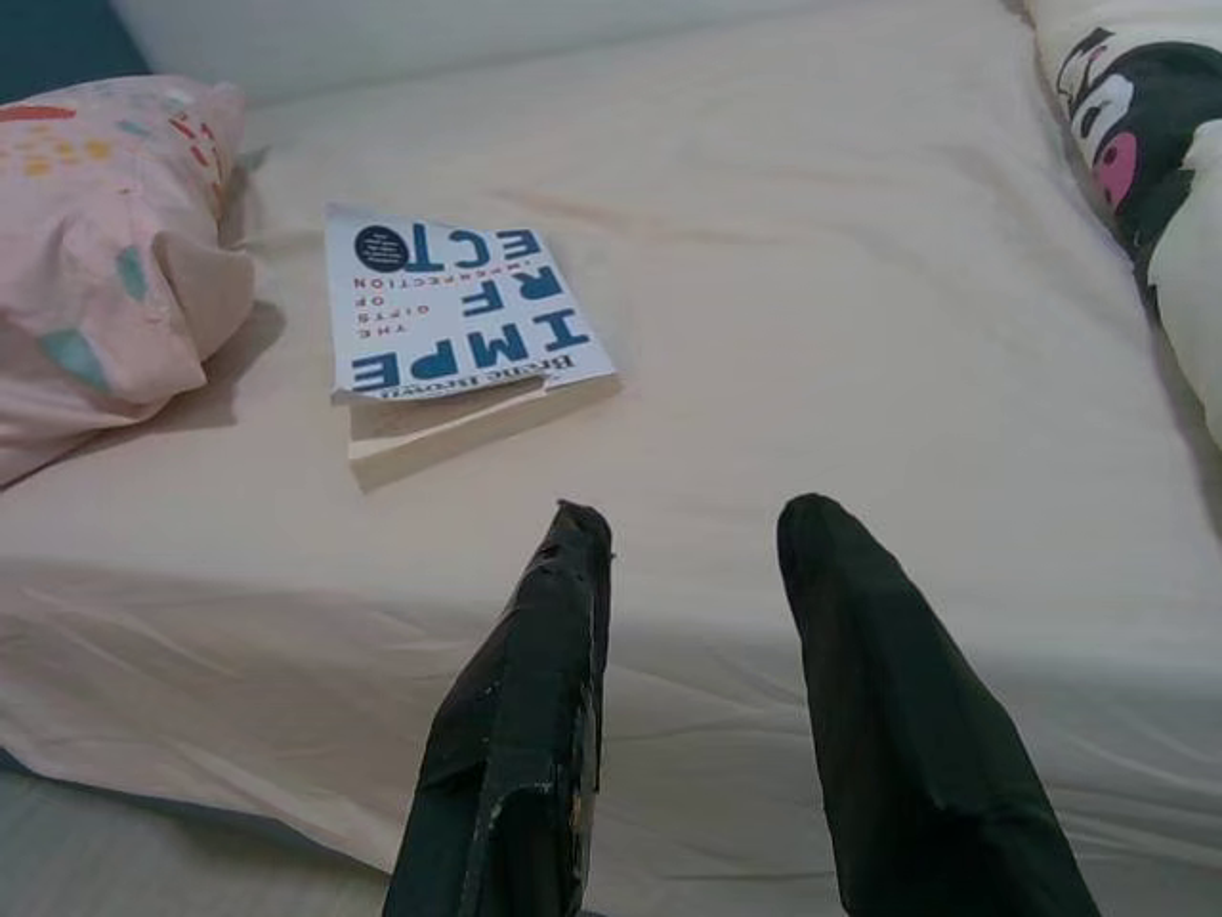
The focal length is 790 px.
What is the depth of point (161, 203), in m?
0.470
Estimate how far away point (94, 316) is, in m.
0.442
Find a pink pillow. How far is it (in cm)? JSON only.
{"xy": [105, 249], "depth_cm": 43.9}
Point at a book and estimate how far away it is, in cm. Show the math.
Location: (459, 316)
Endpoints: (334, 354), (558, 269)
Size in the image = sqrt((558 - 334)^2 + (354 - 269)^2) = 240 px
Actual size ≈ 14.5 cm
Depth = focal length * actual size / size in the image = 790 * 14.5 / 240 = 47.7 cm
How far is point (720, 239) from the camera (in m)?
0.501
